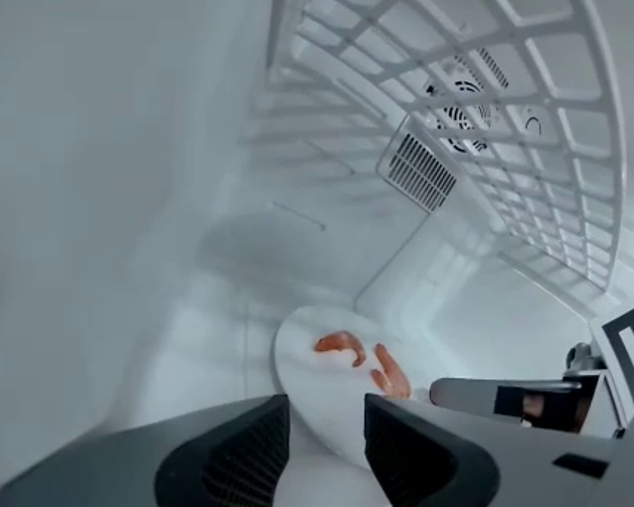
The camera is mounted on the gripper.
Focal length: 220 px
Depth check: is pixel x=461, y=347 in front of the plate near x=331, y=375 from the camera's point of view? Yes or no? no
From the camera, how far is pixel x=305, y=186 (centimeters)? 20.5 centimeters
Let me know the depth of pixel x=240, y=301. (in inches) 7.0 inches
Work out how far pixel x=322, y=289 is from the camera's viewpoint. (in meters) 0.253 meters
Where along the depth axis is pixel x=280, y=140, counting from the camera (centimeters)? 18.4 centimeters
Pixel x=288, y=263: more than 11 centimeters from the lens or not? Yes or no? yes
